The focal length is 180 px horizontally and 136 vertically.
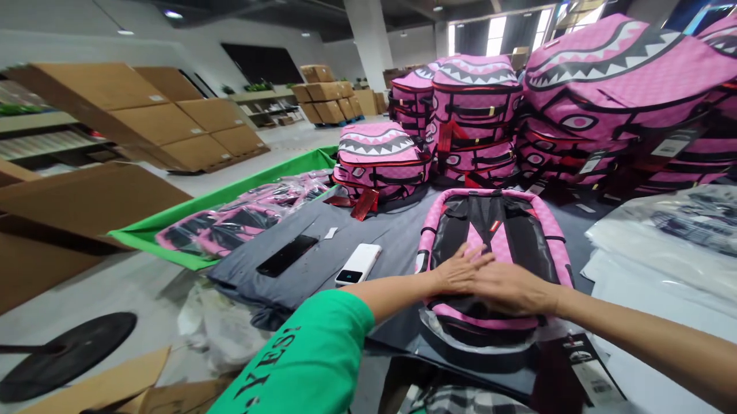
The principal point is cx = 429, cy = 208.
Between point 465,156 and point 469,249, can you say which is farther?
point 465,156

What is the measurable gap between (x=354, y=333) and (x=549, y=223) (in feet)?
1.619

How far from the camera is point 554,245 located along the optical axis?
1.344ft

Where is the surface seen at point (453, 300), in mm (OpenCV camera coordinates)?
(49, 245, 362)

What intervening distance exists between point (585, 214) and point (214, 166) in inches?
216.47

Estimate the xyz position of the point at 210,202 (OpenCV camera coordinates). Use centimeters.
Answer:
(-164.4, -5.9, 136.0)

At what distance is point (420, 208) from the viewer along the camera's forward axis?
694 millimetres

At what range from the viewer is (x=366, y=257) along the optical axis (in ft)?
1.621

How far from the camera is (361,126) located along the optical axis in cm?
81.3

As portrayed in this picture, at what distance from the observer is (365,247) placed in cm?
51.7

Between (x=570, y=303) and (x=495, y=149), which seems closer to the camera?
(x=570, y=303)

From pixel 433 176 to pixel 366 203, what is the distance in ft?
1.270

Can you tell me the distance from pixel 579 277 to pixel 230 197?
222.6 cm

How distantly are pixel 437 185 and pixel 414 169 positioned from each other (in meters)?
0.213

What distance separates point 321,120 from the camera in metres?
5.109

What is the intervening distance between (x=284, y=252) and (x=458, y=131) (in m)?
0.789

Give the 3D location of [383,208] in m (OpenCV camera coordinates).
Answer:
(-0.177, 0.001, 0.701)

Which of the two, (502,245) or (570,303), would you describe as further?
(502,245)

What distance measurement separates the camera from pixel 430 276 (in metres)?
0.357

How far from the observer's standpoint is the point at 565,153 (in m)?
0.624

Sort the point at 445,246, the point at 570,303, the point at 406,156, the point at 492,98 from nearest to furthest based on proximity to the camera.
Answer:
the point at 570,303 < the point at 445,246 < the point at 492,98 < the point at 406,156

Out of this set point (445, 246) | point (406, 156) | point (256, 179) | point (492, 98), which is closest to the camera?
point (445, 246)

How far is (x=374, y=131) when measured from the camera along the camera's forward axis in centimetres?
79.3
